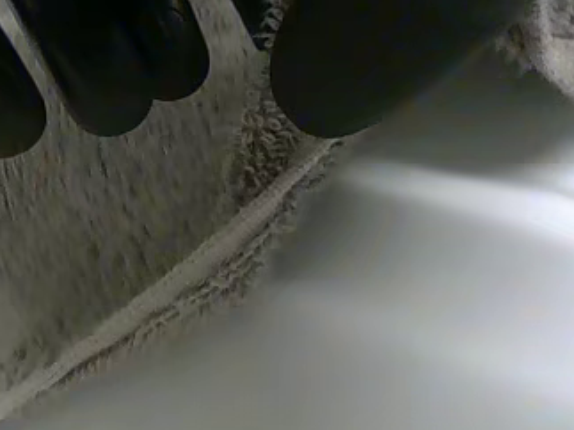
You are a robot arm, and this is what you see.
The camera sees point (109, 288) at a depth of 15.3 centimeters.
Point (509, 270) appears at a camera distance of 12.8 centimeters.
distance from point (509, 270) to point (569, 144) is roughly 2.8 centimeters
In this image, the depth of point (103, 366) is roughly 14.1 centimeters.
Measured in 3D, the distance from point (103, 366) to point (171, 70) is 6.2 centimeters.
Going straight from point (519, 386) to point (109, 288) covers 8.3 centimeters.
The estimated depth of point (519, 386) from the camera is 11.8 centimeters.
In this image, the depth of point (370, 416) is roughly 12.1 centimeters.
